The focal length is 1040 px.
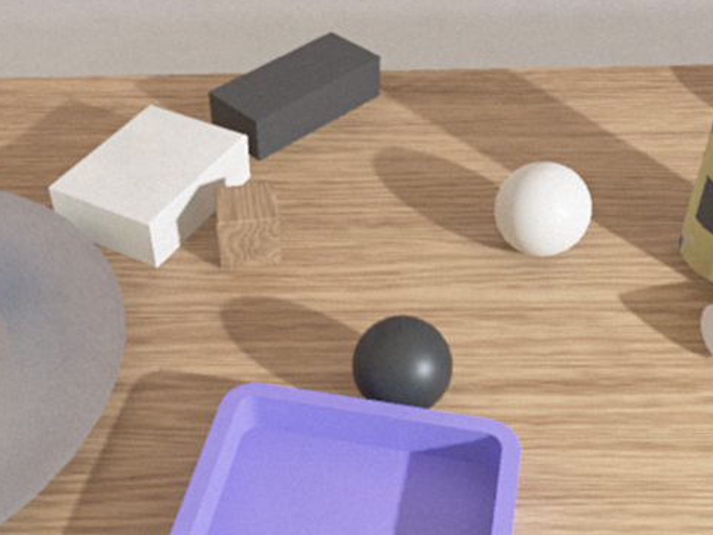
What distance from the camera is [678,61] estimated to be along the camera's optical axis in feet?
6.326

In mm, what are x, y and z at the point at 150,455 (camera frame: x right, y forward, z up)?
(-87, 430, -79)

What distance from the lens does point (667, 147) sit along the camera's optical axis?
59.7cm

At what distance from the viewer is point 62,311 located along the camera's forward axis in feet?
1.573

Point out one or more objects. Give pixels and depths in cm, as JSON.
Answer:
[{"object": "block", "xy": [297, 94], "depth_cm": 59.0}, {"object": "ball", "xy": [543, 209], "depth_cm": 49.6}]

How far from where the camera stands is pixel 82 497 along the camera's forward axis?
414mm

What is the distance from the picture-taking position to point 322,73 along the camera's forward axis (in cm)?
60.7

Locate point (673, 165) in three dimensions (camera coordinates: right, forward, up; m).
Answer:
(0.174, 0.585, 0.056)

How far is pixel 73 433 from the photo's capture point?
0.421 metres

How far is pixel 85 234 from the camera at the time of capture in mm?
516

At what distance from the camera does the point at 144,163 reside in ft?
1.763
